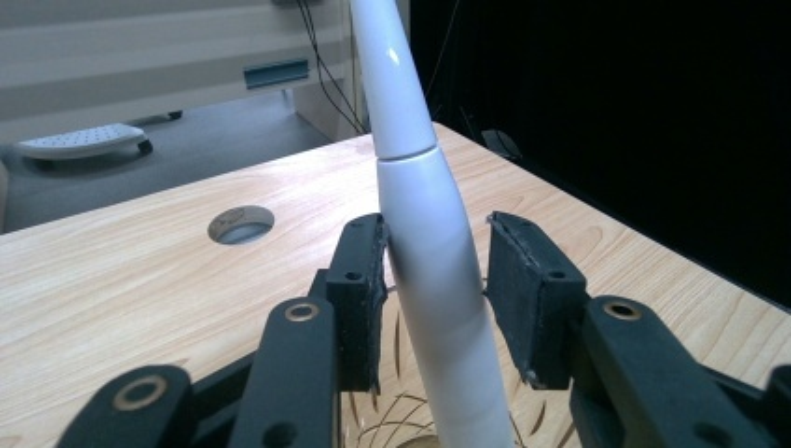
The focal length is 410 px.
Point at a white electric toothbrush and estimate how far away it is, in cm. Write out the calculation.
Pixel: (431, 247)
Opposite edges: (390, 231), (465, 216)
Size in pixels = sqrt((465 - 390)^2 + (231 - 216)^2) = 76 px
Physical size: about 1.8 cm
Depth = focal length * physical size / size in pixels = 410 * 1.8 / 76 = 9.7 cm
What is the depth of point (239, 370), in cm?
6.5
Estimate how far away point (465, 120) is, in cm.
132.1
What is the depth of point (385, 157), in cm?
9.6
